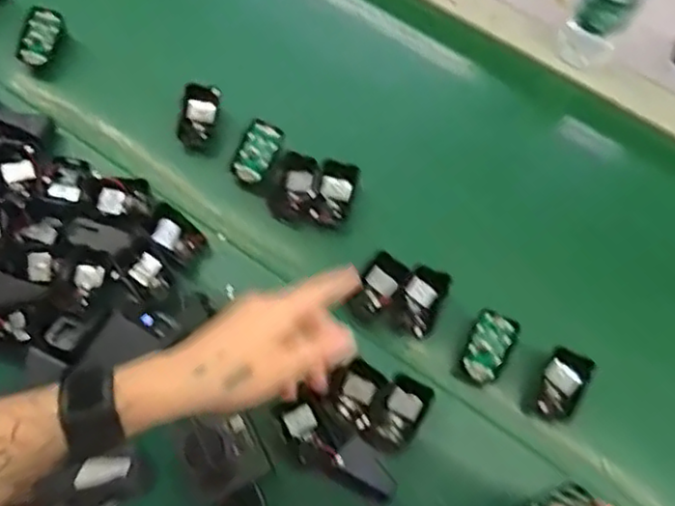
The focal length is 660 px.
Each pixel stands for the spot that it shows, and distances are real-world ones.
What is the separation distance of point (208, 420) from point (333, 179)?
0.292m

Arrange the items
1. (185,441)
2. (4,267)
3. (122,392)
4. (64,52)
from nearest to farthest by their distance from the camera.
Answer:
(122,392) < (185,441) < (4,267) < (64,52)

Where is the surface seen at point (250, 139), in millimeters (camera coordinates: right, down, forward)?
(-99, -128, 741)

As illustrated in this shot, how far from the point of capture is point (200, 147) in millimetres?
762

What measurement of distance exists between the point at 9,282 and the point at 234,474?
0.995 feet

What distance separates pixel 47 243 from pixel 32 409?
0.331 m

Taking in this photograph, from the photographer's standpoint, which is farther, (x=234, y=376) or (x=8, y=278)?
(x=8, y=278)

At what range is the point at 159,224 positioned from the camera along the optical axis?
69.7cm

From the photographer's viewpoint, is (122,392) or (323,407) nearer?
(122,392)

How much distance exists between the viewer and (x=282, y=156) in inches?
29.31

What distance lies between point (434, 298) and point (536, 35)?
0.371m

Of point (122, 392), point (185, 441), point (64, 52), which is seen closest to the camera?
point (122, 392)

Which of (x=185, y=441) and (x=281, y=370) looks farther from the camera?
(x=185, y=441)

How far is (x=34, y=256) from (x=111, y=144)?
0.537ft

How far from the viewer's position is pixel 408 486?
2.123 feet

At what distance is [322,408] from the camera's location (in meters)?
0.639

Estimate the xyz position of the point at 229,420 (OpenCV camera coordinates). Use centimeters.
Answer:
(-10.2, 15.7, 61.5)

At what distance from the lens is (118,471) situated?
1.245ft

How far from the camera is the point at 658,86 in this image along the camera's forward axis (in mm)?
796

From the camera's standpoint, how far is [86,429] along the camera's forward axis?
0.400 metres

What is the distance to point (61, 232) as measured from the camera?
69.0 cm

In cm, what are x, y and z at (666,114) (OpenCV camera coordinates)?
(38.2, -16.1, 78.9)
